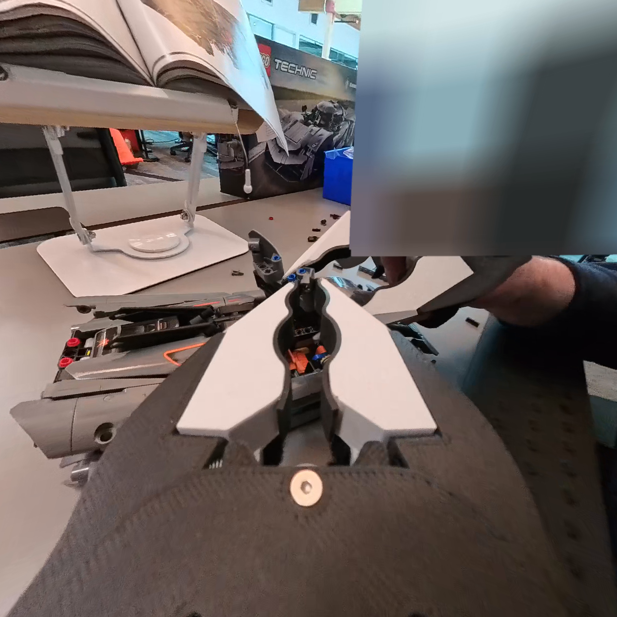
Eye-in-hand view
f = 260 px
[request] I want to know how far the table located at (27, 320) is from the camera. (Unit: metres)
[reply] Around 0.24 metres.
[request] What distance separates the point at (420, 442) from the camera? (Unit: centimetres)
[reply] Roughly 6 centimetres.
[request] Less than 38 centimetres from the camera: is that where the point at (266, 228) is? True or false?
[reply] False
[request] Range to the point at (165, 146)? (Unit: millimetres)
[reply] Estimated at 3769 millimetres.
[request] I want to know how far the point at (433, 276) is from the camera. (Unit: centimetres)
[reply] I'd say 15 centimetres.
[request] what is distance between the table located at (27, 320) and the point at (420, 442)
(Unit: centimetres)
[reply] Best guess: 34 centimetres.
